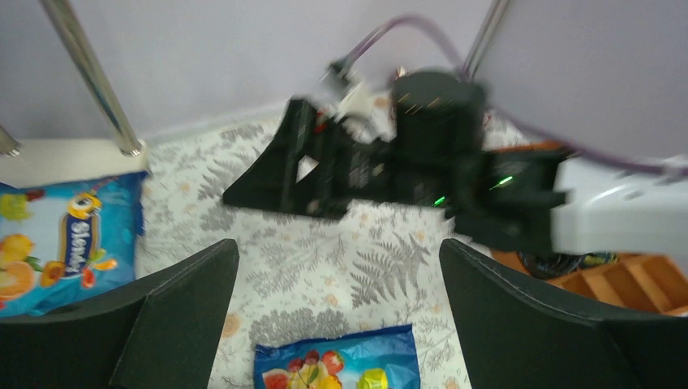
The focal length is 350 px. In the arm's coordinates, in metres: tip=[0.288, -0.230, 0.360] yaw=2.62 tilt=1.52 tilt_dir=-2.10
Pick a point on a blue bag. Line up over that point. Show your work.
Blue bag: pixel (337, 360)
Spot straight below the gripper: (305, 378)
Offset right in the picture ≈ 0.037 m
Offset up in the picture ≈ 0.019 m
Picture right, in the arm's axes = (cos(yaw), sin(yaw)) = (cos(2.62), sin(2.62)) = (-0.867, 0.498)
Picture up, in the arm's axes = (-sin(yaw), cos(yaw)) = (-0.498, -0.867)
Move = offset right · picture right + offset up · picture up = 0.037 · (-0.867, 0.498) + 0.019 · (-0.498, -0.867) = (-0.042, 0.002) m
New position = tip + move = (0.288, -0.230) + (-0.042, 0.002) = (0.246, -0.228) m
Distance to move = √((-0.042)² + 0.002²) = 0.042 m
Already lined up (within 0.02 m)? 0.042 ≥ 0.02, so no
